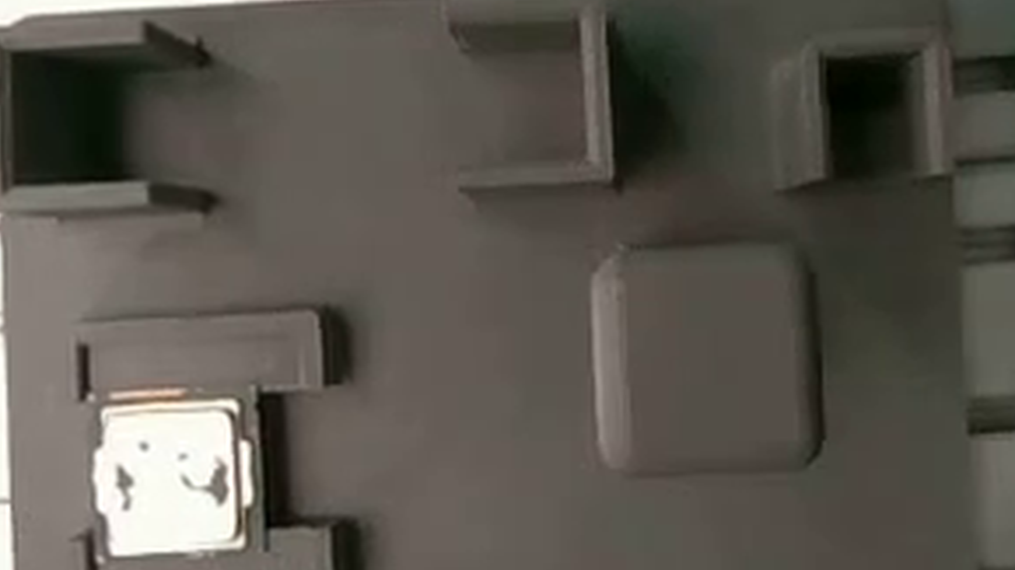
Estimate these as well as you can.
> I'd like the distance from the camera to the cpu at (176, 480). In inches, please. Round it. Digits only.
12
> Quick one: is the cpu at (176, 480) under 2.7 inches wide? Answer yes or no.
yes
